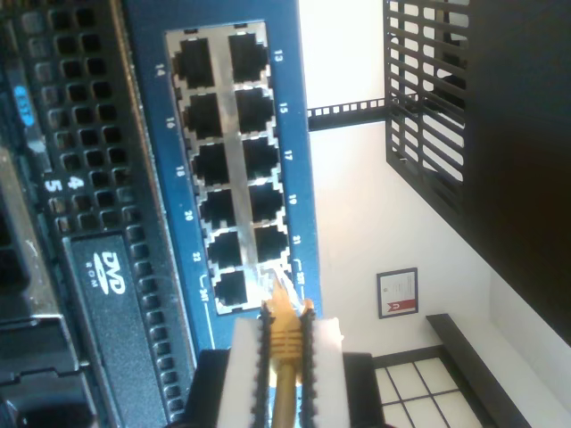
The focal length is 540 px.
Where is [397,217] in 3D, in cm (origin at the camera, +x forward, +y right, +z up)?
(383.5, 74.3, -3.8)

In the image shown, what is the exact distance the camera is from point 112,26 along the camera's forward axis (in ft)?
0.42

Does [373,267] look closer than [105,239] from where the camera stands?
No

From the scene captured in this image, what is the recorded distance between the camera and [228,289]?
17.2cm

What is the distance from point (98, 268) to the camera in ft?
0.49

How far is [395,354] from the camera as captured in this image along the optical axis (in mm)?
4535

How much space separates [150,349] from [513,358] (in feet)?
14.40

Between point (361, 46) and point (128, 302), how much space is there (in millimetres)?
2926

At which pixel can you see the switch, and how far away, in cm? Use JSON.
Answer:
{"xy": [213, 169], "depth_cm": 15.5}

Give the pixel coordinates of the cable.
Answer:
(283, 344)

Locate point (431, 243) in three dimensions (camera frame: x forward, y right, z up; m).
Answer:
(4.044, 1.034, -0.239)

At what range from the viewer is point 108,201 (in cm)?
14.3

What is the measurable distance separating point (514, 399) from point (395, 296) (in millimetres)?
1128

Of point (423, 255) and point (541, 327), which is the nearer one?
point (541, 327)

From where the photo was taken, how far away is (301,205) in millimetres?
164

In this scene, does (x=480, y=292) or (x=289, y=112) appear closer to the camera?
(x=289, y=112)

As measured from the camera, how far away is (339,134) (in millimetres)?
3350

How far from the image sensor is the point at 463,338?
171.38 inches

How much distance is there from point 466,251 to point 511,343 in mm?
784
